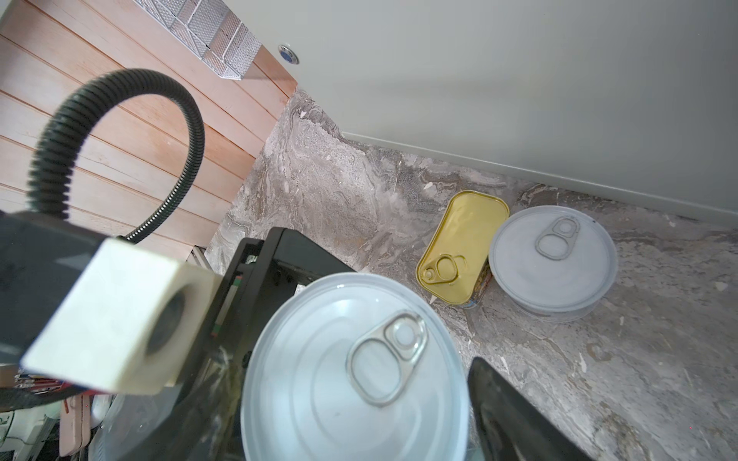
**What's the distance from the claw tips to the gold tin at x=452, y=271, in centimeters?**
The gap between the jaw tips and the gold tin is about 17.1cm.

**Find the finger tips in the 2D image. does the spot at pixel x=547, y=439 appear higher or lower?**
In the 2D image, the spot at pixel x=547, y=439 appears lower than the finger tips.

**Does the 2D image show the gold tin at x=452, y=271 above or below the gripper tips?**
In the 2D image, the gold tin at x=452, y=271 is above the gripper tips.

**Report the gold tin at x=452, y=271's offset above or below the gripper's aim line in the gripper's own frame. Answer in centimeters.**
The up/down move of the end effector in its own frame that lines it up with the gold tin at x=452, y=271 is 5.4cm down.

